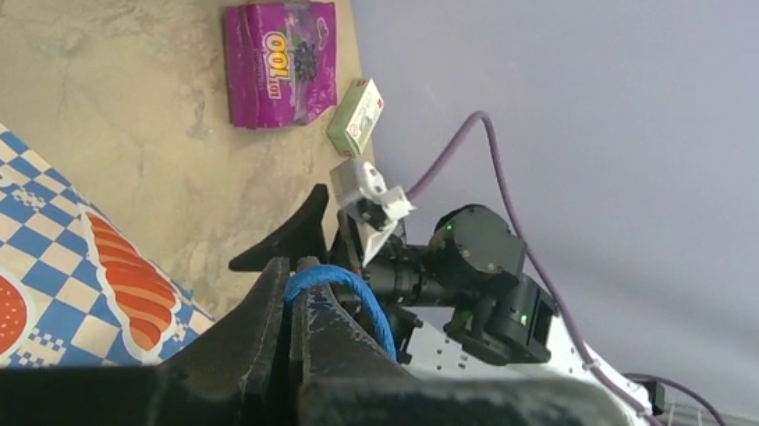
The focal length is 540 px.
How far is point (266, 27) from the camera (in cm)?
56.4
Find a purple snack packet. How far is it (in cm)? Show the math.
Location: (279, 42)
Edges: (278, 2), (285, 126)
Size in the image = √((285 - 278)² + (126 - 2)²) = 124 px
Physical size ≈ 13.2 cm
Distance from the camera = focal length · physical size / size in the image = 540 · 13.2 / 124 = 57.5 cm
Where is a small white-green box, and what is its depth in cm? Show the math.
Location: (355, 116)
Edges: (340, 152), (372, 81)
Size in the image = √((372 - 340)² + (152 - 81)²) = 78 px
Physical size ≈ 11.8 cm
Distance from the camera = focal length · physical size / size in the image = 540 · 11.8 / 78 = 81.7 cm
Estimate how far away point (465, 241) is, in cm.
42.2
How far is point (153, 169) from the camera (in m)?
0.529
